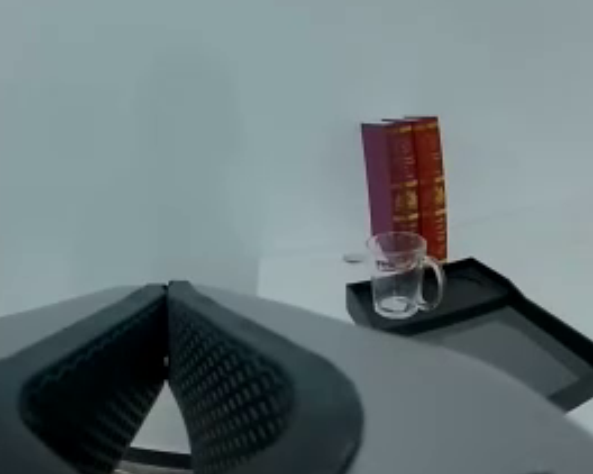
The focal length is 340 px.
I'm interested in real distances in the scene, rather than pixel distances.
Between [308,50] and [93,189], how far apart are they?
615mm

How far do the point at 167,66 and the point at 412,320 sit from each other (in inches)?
26.21

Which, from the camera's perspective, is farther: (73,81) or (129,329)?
(73,81)

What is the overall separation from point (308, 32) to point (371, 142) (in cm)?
27.1

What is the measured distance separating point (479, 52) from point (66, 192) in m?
1.055

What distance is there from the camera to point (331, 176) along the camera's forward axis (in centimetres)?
77.2

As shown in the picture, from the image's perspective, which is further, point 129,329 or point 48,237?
point 48,237

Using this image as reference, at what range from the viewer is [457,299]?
20.50 inches

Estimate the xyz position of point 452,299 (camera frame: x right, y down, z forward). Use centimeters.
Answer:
(22.2, 9.5, 52.4)

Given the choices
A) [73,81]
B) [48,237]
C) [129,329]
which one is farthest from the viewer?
[48,237]

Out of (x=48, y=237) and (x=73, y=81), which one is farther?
(x=48, y=237)

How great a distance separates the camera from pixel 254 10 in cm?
63.2

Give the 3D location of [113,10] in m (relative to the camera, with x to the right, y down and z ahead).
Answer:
(-0.405, -0.519, 0.587)

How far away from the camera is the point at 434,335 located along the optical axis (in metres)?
0.482

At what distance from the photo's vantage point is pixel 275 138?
73.2cm

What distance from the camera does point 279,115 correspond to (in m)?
0.716

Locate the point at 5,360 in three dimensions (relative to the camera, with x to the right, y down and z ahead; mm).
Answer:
(-54, 30, 54)

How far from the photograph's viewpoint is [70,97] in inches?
25.50

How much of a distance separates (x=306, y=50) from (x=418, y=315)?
1.776 ft

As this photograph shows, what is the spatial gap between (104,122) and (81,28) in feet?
0.834

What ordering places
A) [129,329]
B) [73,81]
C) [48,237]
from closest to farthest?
[129,329], [73,81], [48,237]

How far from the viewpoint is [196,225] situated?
0.784 metres

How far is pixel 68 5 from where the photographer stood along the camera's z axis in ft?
1.848
